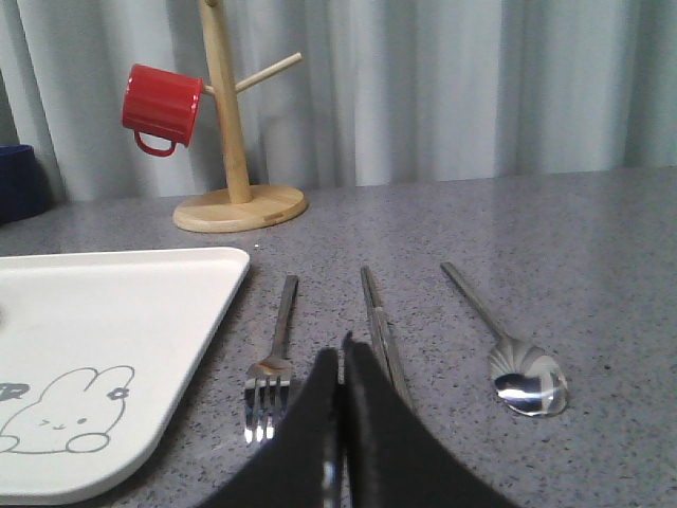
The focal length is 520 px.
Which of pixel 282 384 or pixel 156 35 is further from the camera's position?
pixel 156 35

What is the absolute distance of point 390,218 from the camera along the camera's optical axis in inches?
21.24

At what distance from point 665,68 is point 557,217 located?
0.269 m

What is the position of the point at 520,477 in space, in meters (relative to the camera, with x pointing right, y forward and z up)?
(0.077, 0.217, -0.098)

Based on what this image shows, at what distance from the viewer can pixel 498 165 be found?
659mm

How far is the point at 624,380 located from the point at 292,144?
476 mm

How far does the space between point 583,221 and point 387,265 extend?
202 mm

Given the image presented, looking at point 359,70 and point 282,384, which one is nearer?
point 282,384

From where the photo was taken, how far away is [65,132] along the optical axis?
0.673 m

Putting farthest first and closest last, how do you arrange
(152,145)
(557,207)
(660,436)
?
(152,145) → (557,207) → (660,436)

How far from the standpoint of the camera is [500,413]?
255mm

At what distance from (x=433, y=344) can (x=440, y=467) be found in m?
0.253

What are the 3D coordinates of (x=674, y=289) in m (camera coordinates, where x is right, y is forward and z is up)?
(0.230, 0.357, -0.032)

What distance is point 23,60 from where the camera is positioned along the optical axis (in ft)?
2.140

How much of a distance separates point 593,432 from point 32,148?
66.5 cm

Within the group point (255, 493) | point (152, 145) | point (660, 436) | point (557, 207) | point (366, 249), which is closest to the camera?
point (255, 493)

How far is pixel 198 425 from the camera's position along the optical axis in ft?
0.858

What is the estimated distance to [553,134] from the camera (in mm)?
647

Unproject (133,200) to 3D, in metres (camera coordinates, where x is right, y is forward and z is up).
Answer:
(-0.258, 0.672, 0.053)

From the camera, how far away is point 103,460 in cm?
24.0

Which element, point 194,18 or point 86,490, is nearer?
point 86,490

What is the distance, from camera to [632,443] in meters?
0.231

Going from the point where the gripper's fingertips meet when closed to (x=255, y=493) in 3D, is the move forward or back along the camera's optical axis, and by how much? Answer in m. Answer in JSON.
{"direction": "back", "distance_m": 0.053}

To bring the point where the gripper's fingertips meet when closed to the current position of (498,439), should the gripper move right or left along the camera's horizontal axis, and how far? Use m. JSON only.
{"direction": "right", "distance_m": 0.071}

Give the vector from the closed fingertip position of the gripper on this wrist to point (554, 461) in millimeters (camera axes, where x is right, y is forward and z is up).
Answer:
(91, 108, -62)

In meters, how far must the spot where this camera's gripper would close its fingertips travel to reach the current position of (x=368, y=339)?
0.212

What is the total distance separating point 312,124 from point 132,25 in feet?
0.793
